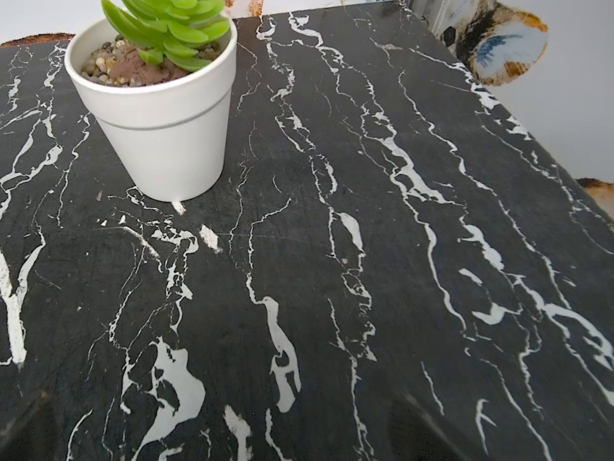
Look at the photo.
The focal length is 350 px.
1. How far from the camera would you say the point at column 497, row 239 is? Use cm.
Looks like 23.2 cm.
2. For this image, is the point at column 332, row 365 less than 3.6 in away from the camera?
Nope
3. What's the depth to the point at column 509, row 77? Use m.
0.379 m, roughly.
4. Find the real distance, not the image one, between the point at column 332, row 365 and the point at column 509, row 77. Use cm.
That's roughly 33.3 cm.
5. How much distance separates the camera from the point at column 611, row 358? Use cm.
I'd estimate 20.1 cm.
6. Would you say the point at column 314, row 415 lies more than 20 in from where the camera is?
Nope
